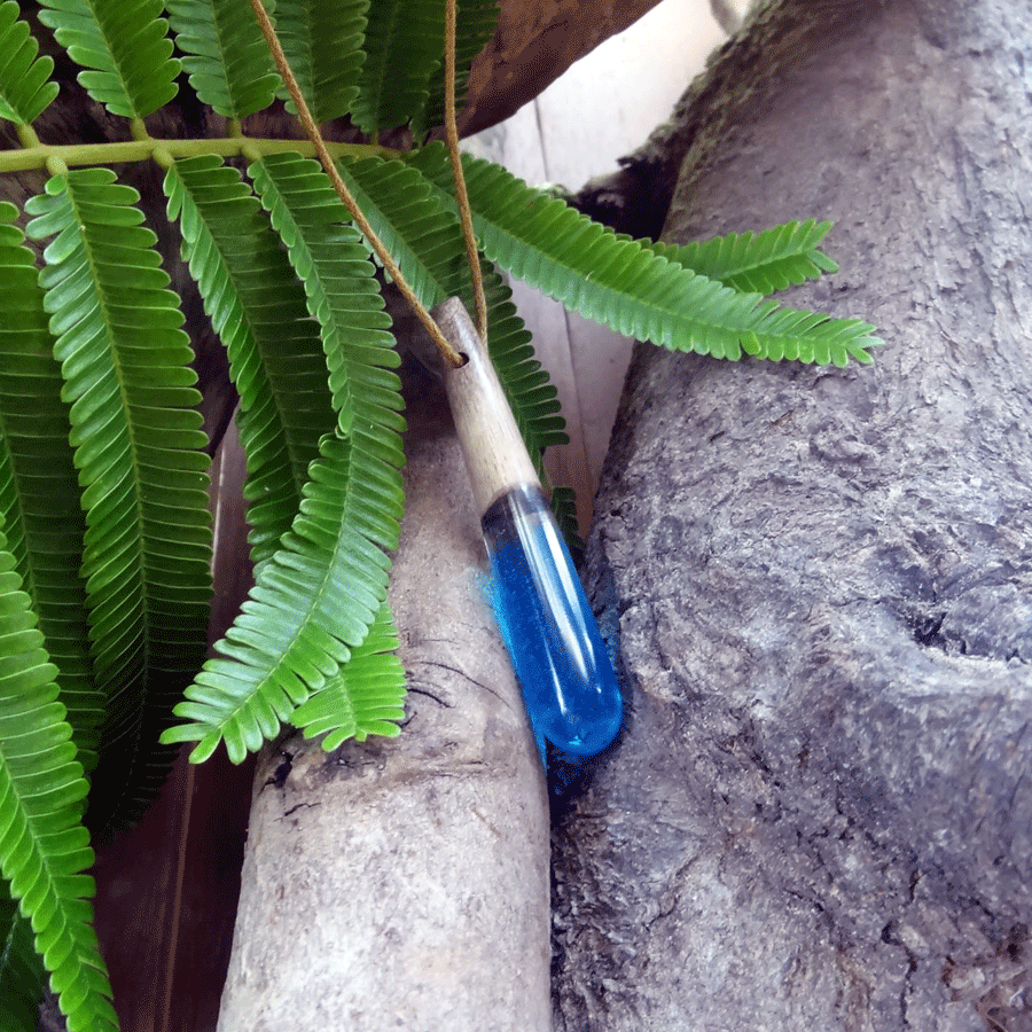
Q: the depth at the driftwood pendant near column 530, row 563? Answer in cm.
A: ~15.3 cm
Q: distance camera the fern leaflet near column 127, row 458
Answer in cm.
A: ~14.8 cm
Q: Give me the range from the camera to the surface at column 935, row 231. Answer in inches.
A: ~7.0 in
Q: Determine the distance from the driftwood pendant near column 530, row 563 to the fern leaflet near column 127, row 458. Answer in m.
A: ~0.048 m
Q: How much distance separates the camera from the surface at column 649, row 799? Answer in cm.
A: ~14.9 cm
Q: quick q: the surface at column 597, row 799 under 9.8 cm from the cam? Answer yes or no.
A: no
